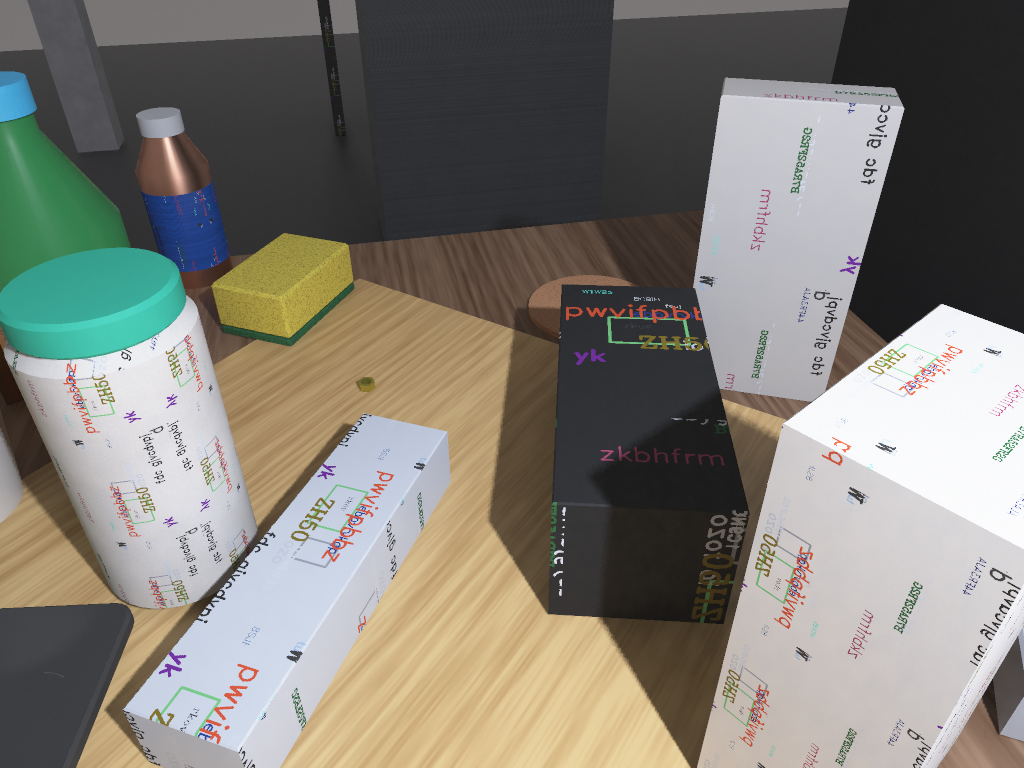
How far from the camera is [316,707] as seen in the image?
32.2 centimetres

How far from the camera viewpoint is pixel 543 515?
41.1 cm

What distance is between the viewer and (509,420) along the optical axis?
18.76 inches

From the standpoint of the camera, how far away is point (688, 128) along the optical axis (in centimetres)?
295.4

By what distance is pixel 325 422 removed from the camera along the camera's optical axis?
1.561ft

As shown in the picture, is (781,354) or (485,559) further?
(781,354)

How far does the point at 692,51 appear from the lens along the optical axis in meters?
3.947

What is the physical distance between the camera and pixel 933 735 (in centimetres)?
20.3

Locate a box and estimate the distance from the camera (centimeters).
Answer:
[641, 461], 33.8 centimeters

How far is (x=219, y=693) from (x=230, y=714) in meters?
0.011

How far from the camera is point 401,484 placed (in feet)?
1.236

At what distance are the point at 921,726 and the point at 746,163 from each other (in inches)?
11.77

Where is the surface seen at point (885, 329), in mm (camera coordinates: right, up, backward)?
(322, 47, -676)

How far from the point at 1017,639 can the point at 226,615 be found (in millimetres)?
317

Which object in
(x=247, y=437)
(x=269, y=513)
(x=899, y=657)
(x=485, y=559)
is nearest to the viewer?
(x=899, y=657)

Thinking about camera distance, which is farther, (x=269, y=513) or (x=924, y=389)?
(x=269, y=513)

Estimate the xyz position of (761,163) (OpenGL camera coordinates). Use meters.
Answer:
(0.133, 0.117, -0.417)

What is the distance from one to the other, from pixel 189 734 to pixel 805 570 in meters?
0.215
